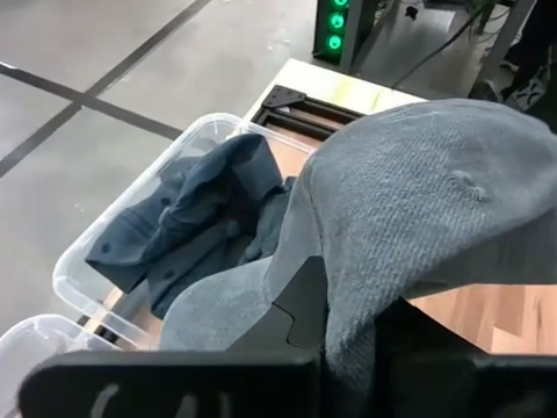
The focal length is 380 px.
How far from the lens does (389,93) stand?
0.69 metres

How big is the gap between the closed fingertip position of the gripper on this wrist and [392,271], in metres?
0.04

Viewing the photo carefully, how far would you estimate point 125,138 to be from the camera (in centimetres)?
180.7

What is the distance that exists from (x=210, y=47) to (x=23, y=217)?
1343 millimetres

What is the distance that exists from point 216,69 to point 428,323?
222.2 cm

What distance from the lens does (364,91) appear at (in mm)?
689

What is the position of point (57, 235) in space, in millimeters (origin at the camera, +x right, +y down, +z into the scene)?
(-860, 102, 1511)

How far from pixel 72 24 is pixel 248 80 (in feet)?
3.93

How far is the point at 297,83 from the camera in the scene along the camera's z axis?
2.291ft

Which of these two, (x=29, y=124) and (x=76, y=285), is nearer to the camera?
(x=76, y=285)

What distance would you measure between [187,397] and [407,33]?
2.38 meters

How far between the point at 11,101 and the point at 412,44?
2.10 meters

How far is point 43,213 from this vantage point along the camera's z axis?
1.57 metres

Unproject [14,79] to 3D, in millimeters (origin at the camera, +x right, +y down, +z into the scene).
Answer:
(-1382, -680, 2048)

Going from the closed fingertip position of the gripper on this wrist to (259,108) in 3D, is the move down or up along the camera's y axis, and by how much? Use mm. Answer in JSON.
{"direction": "up", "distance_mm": 190}

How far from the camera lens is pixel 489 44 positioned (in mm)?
2033

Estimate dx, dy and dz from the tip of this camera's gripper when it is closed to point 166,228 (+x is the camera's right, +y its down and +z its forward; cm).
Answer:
(-11.0, -0.4, 21.2)

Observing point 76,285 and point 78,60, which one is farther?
point 78,60

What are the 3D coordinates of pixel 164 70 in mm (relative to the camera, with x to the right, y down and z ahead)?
(-624, -763, 2106)

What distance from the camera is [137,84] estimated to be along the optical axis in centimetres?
203.4

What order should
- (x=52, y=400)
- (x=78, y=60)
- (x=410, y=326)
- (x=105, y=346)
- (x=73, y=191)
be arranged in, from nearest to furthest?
(x=52, y=400)
(x=410, y=326)
(x=105, y=346)
(x=73, y=191)
(x=78, y=60)

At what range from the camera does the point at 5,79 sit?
204.7cm

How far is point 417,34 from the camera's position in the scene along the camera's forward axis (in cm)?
206.3

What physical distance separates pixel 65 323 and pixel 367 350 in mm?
305

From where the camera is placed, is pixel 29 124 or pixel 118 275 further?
pixel 29 124

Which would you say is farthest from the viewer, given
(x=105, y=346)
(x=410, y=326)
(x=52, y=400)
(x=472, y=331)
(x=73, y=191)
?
(x=73, y=191)

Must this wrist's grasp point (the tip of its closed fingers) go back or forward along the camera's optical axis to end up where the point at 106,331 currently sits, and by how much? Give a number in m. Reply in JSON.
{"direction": "forward", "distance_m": 0.194}
